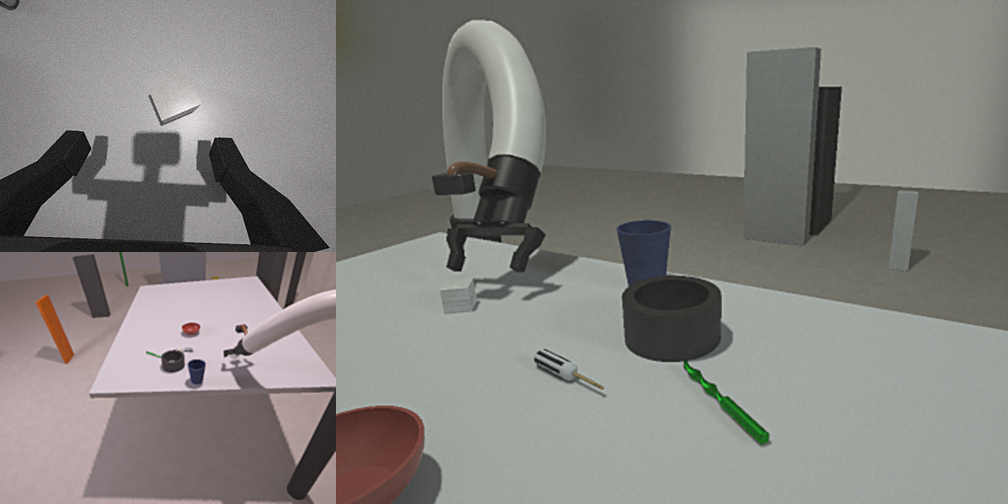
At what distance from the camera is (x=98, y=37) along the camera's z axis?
0.138m

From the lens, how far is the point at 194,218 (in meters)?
0.127

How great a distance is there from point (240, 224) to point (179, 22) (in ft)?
0.622

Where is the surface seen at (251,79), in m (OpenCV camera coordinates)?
(0.076, -0.042, 0.130)

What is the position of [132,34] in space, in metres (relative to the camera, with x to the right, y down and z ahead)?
(-0.034, -0.087, 0.137)

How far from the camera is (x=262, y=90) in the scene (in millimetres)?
129

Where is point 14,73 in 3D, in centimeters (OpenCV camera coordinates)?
(-15.0, -5.1, 14.1)

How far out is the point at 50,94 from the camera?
13.8 centimetres

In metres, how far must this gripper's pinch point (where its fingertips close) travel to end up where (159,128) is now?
0.038

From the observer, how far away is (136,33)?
0.137 m

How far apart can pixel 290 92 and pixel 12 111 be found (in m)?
0.259

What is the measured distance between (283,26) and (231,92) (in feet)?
0.250

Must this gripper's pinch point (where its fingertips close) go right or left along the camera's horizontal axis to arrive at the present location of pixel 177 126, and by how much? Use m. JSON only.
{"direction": "right", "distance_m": 0.020}

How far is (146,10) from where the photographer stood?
0.451ft

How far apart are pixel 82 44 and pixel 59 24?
3.1 cm

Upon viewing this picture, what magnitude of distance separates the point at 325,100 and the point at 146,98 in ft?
0.520

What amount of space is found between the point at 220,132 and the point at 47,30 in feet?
0.636

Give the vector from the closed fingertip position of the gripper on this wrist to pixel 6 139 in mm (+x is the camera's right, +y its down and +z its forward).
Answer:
(-143, 2, 43)

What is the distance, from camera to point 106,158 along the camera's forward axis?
5.23 inches

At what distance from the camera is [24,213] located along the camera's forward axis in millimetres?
62

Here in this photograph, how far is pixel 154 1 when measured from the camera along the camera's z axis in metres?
0.137
